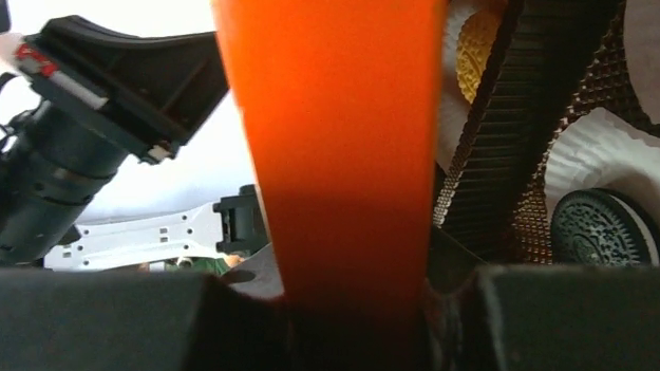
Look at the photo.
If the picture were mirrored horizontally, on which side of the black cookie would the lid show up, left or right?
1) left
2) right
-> 2
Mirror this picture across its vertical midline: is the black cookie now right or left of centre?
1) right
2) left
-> 2
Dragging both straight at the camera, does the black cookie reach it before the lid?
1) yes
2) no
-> 2
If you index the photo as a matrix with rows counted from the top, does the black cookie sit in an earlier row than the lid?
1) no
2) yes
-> 1
